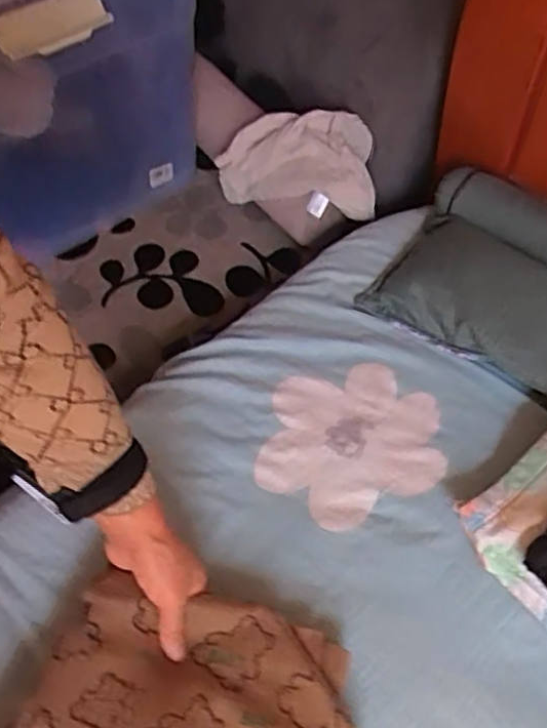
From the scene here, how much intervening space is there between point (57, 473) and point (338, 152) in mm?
590

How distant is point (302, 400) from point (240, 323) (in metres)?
0.134

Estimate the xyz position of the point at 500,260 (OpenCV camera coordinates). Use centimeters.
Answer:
(26.3, -11.9, 74.7)

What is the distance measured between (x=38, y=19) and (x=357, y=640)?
682 mm

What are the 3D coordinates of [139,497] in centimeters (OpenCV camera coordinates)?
(-10.6, 10.7, 52.2)

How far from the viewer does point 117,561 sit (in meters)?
0.571

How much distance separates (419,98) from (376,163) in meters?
0.105

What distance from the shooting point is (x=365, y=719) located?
1.825ft

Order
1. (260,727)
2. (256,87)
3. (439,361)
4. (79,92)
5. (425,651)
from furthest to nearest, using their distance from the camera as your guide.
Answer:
(256,87) → (79,92) → (439,361) → (425,651) → (260,727)

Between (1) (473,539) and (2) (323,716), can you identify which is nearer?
(2) (323,716)

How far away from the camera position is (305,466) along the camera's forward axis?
2.271 feet

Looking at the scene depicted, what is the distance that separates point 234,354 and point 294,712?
38.9 cm

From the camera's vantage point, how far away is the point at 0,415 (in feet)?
1.504

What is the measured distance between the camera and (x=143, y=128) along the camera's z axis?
0.950 m

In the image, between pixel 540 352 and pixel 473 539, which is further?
pixel 540 352

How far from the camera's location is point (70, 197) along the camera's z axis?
0.966m

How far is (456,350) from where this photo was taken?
738mm

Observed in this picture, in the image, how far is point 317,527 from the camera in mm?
654

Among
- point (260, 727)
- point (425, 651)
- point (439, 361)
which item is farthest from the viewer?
point (439, 361)

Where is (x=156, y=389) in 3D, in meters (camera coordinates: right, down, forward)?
(-0.133, 0.030, 0.765)

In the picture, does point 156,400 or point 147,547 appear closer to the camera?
point 147,547

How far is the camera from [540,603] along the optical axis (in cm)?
58.7

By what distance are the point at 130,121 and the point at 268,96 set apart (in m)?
0.267
